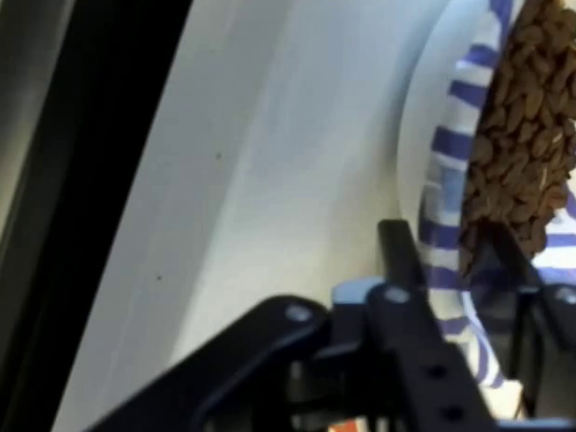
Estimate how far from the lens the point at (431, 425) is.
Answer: 86 mm.
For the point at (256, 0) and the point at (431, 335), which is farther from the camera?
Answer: The point at (256, 0).
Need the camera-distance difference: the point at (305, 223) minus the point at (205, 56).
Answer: 30 mm.
